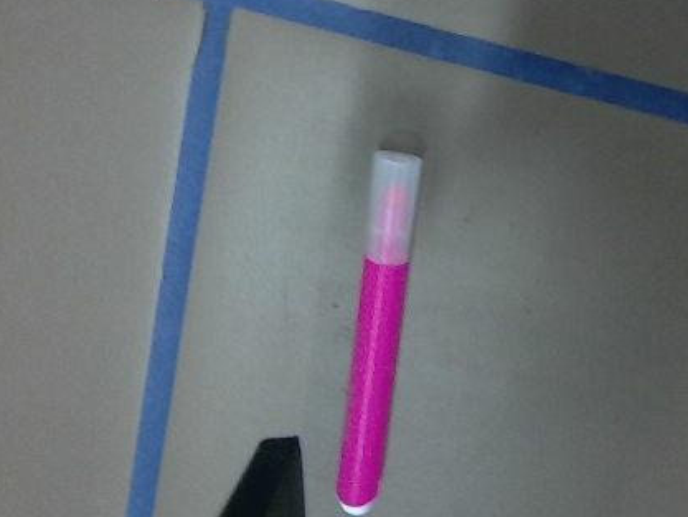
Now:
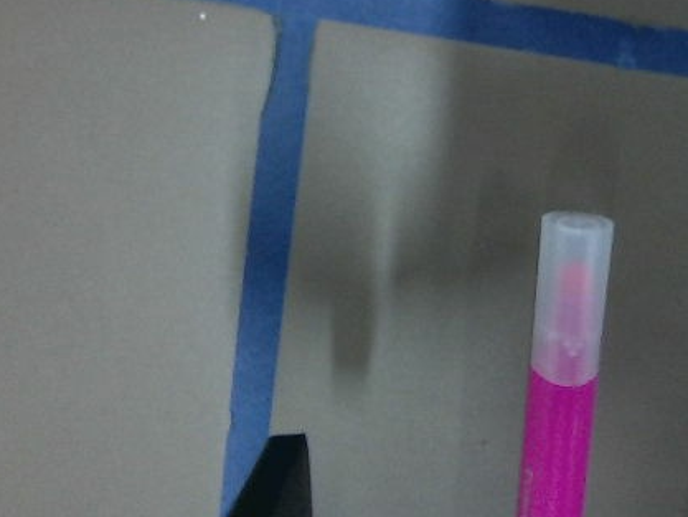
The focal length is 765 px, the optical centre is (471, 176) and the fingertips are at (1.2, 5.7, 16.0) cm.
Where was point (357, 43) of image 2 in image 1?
[258, 25]
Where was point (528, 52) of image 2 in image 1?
[371, 41]
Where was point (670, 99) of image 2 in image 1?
[464, 83]
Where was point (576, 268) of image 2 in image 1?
[395, 188]
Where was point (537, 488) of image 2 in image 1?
[365, 333]
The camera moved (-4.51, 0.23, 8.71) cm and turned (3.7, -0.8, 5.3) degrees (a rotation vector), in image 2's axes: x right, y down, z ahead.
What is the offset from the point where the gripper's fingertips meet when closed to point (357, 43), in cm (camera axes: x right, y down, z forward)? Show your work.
Match in image 1: (258, 25)
Lens distortion: small
Corrected for the turn = (258, 25) rotated by (-3.7, 0.8, -5.3) degrees = (261, 96)
Parallax in x = 261 - 357 = -96 px
Pixels from centre = 261 - 471 = -210 px
Depth = (focal length * move right - pixels from centre * move ahead) / parallax = (765 * (-4.51) - (-210) * 8.71) / (-96) = (-3450.15 - (-1829.1)) / (-96) = -1621.05 / (-96) = 16.9 cm
Right of the camera = (x - centre x) * depth / focal length = (357 - 471) * 16.9 / 765 = -2.5 cm
Down from the camera = (y - centre y) * depth / focal length = (43 - 176) * 16.9 / 765 = -2.9 cm
From the fingertips = (right, down, depth) - fingertips = (-2.5, -2.9, 16.9) - (1.2, 5.7, 16.0) = (-3.7, -8.6, 0.9) cm
Is that point where the fingertips would close? no
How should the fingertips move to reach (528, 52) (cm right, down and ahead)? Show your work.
Match in image 1: (371, 41)
Lens distortion: small
Corrected for the turn = (371, 41) rotated by (-3.7, 0.8, -5.3) degrees = (373, 101)
Parallax in x = 373 - 528 = -155 px
Pixels from centre = 373 - 471 = -98 px
Depth = (focal length * move right - pixels from centre * move ahead) / parallax = (765 * (-4.51) - (-98) * 8.71) / (-155) = (-3450.15 - (-853.58)) / (-155) = -2596.57 / (-155) = 16.8 cm
Right of the camera = (x - centre x) * depth / focal length = (528 - 471) * 16.8 / 765 = 1.3 cm
Down from the camera = (y - centre y) * depth / focal length = (52 - 176) * 16.8 / 765 = -2.7 cm
From the fingertips = (right, down, depth) - fingertips = (1.3, -2.7, 16.8) - (1.2, 5.7, 16.0) = (0.1, -8.4, 0.8) cm
Is that point where the fingertips would close? no
